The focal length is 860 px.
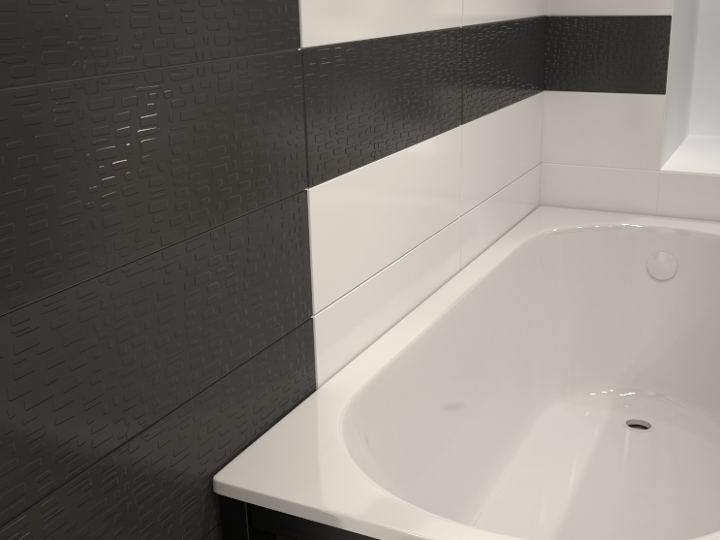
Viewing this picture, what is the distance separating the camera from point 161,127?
1.34m

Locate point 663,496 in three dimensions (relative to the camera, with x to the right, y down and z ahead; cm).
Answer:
(91, 68, 257)

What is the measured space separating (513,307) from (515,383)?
0.26m

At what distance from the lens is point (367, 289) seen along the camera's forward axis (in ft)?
6.82

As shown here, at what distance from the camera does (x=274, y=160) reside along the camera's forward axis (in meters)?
1.64

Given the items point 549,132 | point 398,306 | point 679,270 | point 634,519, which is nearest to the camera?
point 398,306

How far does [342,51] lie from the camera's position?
1.82m

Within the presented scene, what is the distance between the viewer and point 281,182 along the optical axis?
1.67 m

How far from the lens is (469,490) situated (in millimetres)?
2494

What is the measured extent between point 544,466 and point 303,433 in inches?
50.9

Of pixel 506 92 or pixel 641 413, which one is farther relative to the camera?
pixel 641 413

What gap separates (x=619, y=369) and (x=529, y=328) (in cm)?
47

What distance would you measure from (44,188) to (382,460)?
3.63 ft

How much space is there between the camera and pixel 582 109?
3.22 m

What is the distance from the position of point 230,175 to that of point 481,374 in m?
1.31

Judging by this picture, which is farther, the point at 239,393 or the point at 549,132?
the point at 549,132

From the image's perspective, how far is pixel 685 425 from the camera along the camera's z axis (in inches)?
118

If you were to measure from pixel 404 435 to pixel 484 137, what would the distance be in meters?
1.06

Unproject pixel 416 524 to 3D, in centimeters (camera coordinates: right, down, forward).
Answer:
(9, 42, 142)

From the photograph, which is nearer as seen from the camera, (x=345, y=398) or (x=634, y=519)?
(x=345, y=398)

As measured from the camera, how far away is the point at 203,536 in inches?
62.4

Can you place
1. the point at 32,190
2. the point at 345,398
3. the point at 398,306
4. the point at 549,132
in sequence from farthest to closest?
the point at 549,132 → the point at 398,306 → the point at 345,398 → the point at 32,190

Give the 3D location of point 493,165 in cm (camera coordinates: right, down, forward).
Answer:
(44, -35, 283)
